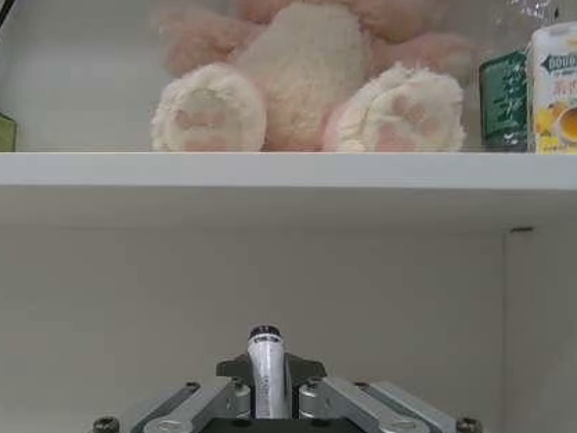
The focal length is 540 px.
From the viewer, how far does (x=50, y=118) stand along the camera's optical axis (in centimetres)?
52.7

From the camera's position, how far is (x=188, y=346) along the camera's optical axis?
495 millimetres

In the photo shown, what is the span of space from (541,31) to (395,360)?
295 mm

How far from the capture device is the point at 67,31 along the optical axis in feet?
1.759

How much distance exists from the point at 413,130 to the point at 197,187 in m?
0.123

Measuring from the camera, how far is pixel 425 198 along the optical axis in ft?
0.996

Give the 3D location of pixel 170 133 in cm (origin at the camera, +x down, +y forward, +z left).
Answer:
(-4.8, 31.3, 6.9)

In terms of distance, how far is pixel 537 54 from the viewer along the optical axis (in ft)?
1.045

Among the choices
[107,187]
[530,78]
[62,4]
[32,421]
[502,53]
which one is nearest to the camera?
[107,187]

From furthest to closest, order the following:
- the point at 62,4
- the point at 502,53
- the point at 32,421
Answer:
the point at 62,4 > the point at 32,421 > the point at 502,53

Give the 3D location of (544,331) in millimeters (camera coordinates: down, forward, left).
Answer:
(86, 415, -190)

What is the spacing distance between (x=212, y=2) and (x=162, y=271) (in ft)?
0.877

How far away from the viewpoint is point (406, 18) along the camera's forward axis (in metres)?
0.451

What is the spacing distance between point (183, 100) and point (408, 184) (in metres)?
0.133

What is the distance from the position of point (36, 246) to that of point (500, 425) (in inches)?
18.07

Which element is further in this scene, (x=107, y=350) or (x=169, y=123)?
(x=107, y=350)

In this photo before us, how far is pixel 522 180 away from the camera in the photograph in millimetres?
272

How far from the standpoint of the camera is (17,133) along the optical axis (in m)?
0.526

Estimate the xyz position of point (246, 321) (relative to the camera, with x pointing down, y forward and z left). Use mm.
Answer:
(97, 492, 39)

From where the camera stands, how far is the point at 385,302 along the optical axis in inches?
19.65

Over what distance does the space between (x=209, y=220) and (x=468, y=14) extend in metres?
0.313

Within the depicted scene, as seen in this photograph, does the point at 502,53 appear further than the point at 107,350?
No
